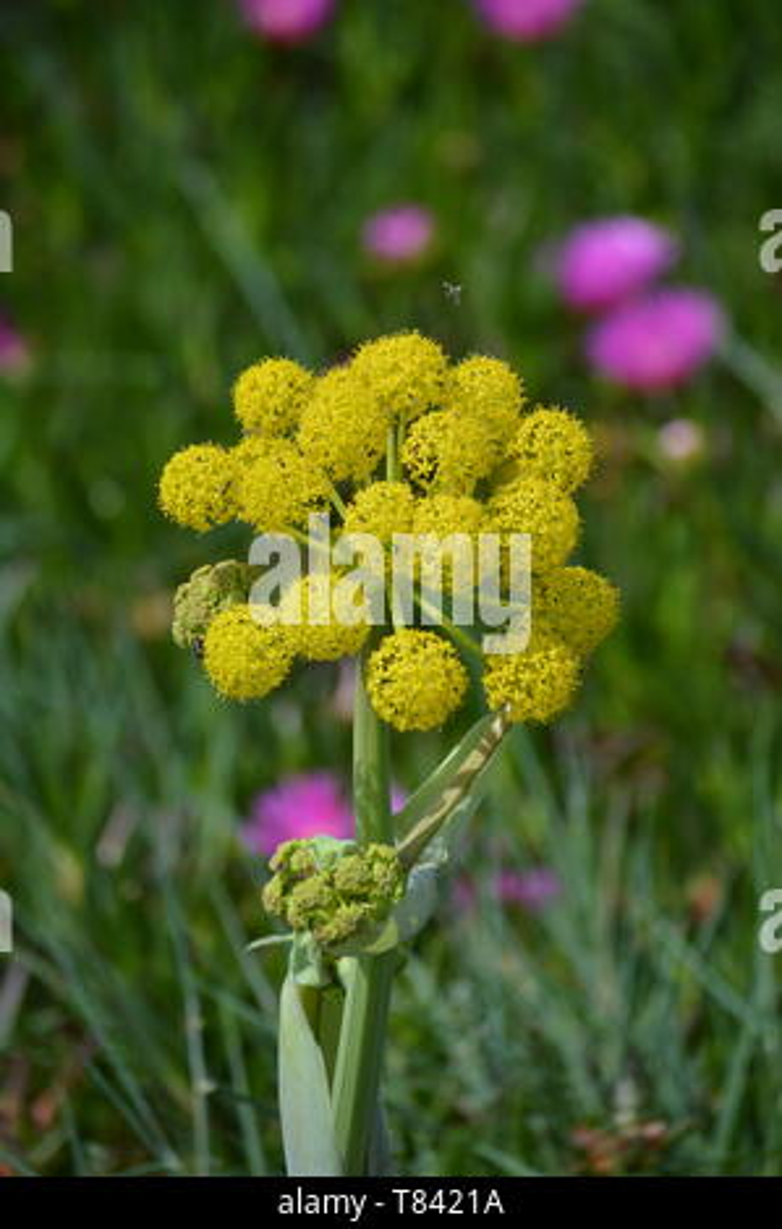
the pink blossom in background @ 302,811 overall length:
6.1 cm
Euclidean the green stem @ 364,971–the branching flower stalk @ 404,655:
8.0 cm
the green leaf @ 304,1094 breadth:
1.0 cm
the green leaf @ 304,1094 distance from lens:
61.3 cm
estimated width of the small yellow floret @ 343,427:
2.3 cm
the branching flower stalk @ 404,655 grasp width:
8.6 cm
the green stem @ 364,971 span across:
0.8 cm
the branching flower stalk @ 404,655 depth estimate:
57.9 cm
